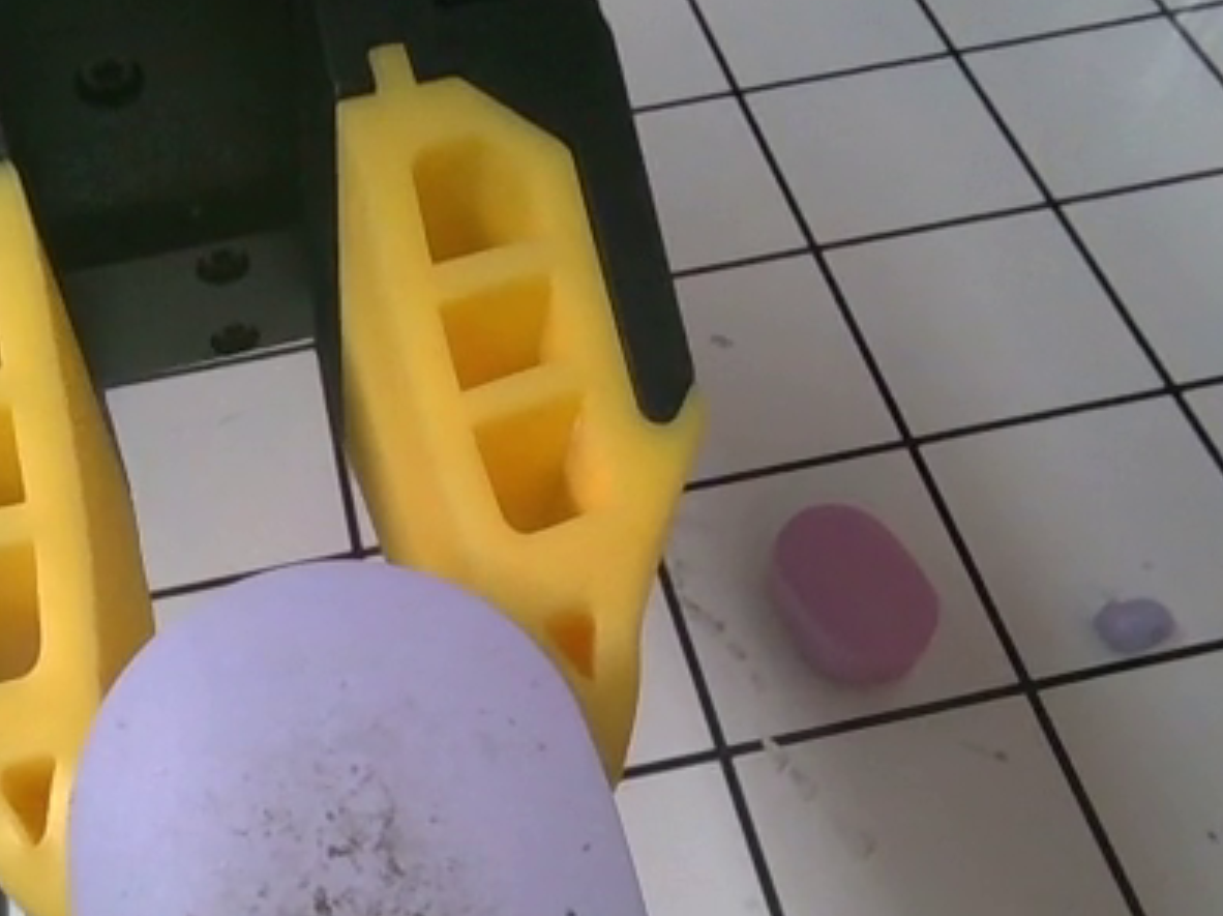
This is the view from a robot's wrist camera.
0.9 in: is the small mauve oval pebble wider than that? -> yes
Compute the depth of the small mauve oval pebble in camera coordinates. Answer in inches. -> Looking through the camera, the small mauve oval pebble is about 15.0 in away.
